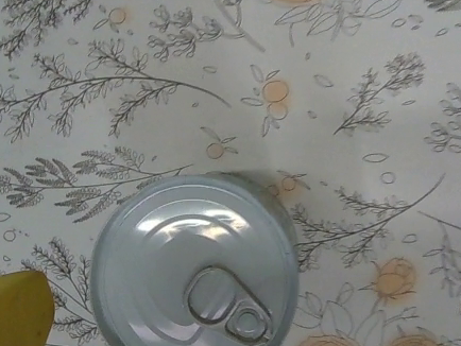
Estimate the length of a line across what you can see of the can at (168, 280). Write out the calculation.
Physical span ≈ 7.4 cm
Edges: (90, 280), (297, 280)
Span in the image = 297 - 90 = 207 px
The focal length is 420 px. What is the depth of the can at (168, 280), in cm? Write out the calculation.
Depth = focal length × physical span / span in the image = 420 × 7.4 / 207 = 15.0 cm
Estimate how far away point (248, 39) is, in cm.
21.3
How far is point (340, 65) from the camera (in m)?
0.207
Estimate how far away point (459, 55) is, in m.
0.202
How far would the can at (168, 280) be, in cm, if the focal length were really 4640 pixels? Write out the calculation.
Depth = focal length × physical span / span in the image = 4640 × 7.4 / 207 = 165.9 cm
